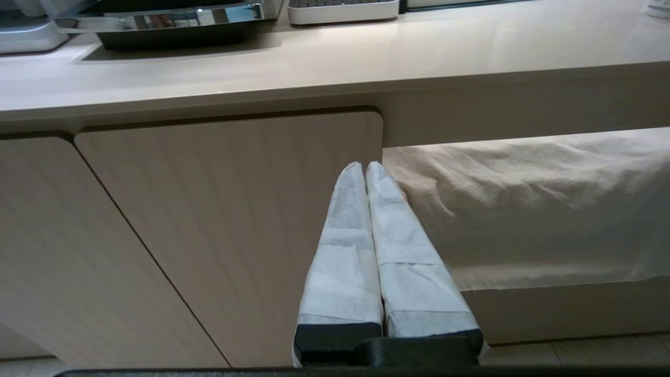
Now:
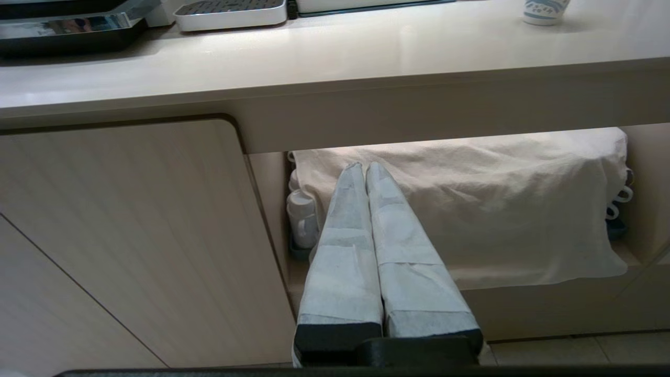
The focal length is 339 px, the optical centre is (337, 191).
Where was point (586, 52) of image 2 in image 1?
out of view
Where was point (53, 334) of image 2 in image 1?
[127, 333]
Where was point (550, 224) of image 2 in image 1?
[638, 221]
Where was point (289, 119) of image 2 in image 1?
[435, 112]
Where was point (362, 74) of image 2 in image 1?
[519, 66]
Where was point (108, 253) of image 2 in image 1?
[211, 250]
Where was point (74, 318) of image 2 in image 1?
[154, 317]
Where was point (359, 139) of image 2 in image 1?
[496, 132]
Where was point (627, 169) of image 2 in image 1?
out of view
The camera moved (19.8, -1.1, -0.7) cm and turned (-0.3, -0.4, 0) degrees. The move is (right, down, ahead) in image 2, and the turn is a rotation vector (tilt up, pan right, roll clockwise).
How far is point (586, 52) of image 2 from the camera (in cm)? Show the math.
In image 1: out of view, so can't triangulate
Depth ≈ 43.8 cm
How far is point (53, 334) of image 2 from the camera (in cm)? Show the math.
In image 1: (127, 333)
Lens distortion: small
With the camera's turn undone = (127, 333) rotated by (0.3, 0.4, 0) degrees = (131, 330)
Disparity in x = 131 − 53 = 78 px
Pixels from centre = 131 − 337 = -206 px
Depth = (focal length × move right − pixels from centre × move ahead) / disparity = (339 × 19.8 − (-206) × (-0.7)) / 78 = (6712.2 − 144.2) / 78 = 6568 / 78 = 84.2 cm
